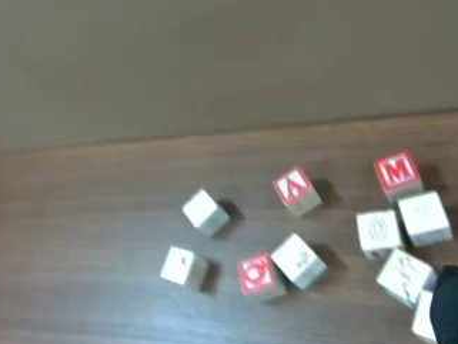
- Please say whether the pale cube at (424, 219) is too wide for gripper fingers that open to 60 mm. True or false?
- False
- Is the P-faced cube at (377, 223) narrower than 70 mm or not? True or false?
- True
